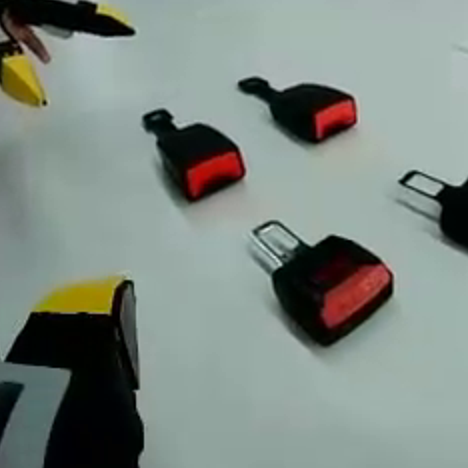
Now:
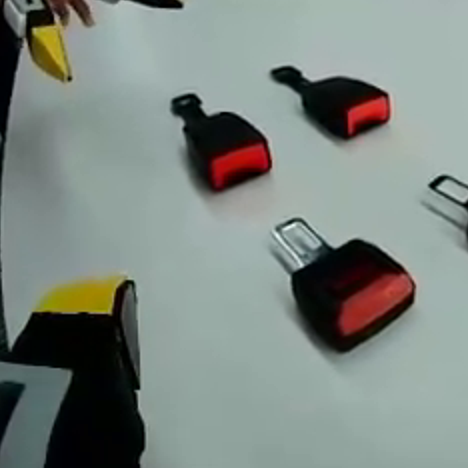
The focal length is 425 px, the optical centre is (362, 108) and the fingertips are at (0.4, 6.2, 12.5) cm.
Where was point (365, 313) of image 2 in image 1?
[346, 305]
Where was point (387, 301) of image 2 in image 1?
[366, 292]
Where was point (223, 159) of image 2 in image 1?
[197, 168]
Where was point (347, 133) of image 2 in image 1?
[315, 137]
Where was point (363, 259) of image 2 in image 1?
[340, 253]
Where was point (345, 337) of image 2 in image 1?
[328, 330]
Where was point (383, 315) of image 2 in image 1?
[363, 306]
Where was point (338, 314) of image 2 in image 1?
[320, 307]
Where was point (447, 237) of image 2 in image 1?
[420, 229]
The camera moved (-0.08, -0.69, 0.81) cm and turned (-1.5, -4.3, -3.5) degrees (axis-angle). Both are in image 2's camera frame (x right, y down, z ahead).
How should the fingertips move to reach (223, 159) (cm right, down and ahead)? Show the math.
Same point in image 1: (197, 168)
Lens distortion: too large to triangulate
Depth by eye ≈ 28.5 cm
Right of the camera ≈ -9.8 cm
Down from the camera ≈ 3.6 cm
From the fingertips = (right, down, depth) − fingertips = (-9.8, 3.6, 28.5) − (0.4, 6.2, 12.5) = (-10.2, -2.6, 16.0) cm
Between the fingers? no
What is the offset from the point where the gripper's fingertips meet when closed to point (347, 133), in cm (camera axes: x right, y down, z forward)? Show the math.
Same point in image 1: (315, 137)
Lens distortion: small
Corrected for the turn = (315, 137) rotated by (1.5, 4.3, 3.5) degrees = (346, 124)
Shift in y = 124 − 133 = -9 px, too small to triangulate
Depth by eye ≈ 35.5 cm
Right of the camera = (x − centre x) × depth ÷ focal length = (347 − 362) × 35.5 ÷ 425 = -1.3 cm
Down from the camera = (y − centre y) × depth ÷ focal length = (133 − 108) × 35.5 ÷ 425 = 2.1 cm
From the fingertips = (right, down, depth) − fingertips = (-1.3, 2.1, 35.5) − (0.4, 6.2, 12.5) = (-1.7, -4.1, 23.0) cm
Between the fingers? no
